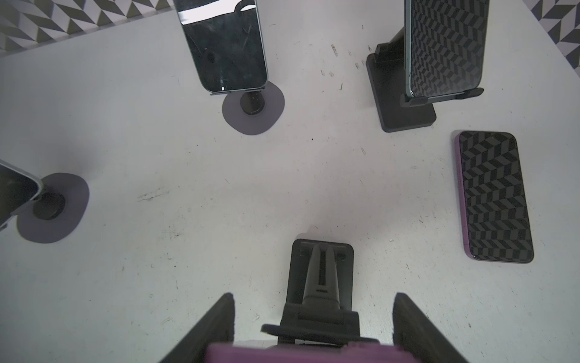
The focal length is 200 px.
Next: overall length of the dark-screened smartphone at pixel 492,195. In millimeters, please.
145
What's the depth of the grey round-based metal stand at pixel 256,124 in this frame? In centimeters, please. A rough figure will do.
27
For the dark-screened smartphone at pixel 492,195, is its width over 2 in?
yes
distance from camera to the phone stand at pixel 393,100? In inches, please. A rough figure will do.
11
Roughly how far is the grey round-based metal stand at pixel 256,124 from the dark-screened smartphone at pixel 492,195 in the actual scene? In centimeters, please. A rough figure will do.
30
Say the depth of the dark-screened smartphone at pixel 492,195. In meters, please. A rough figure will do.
0.23
